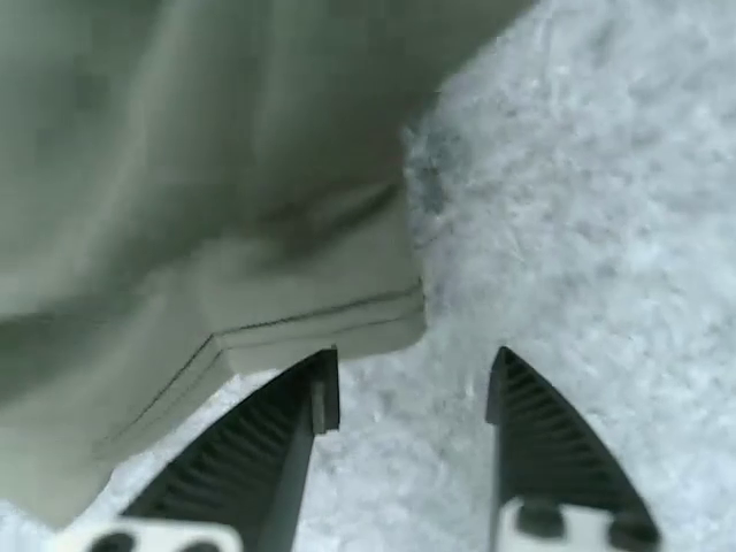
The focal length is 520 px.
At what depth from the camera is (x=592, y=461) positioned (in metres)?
0.09

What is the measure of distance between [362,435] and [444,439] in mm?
27

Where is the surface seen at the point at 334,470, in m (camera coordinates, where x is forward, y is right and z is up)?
(0.180, -0.008, -0.069)

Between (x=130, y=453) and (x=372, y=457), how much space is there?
0.08 meters

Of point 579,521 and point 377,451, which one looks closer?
point 579,521

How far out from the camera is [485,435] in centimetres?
17.1

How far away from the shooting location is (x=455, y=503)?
187 millimetres

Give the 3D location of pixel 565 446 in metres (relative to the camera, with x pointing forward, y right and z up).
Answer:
(0.091, 0.036, -0.031)

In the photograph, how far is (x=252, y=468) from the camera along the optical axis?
0.299 feet

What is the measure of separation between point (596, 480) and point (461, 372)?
7.6 cm

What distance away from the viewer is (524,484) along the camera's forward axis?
0.08 m

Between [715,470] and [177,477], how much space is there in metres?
0.18

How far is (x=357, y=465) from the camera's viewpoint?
0.18m

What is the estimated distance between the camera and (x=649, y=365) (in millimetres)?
157

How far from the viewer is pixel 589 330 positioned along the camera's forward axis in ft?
0.50

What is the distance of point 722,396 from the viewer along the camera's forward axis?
161mm

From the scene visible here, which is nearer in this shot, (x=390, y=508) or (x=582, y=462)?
(x=582, y=462)

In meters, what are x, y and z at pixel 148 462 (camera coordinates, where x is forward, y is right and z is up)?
(0.174, -0.069, -0.063)

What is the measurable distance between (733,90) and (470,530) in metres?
0.16

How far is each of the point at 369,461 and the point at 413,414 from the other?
2.5cm
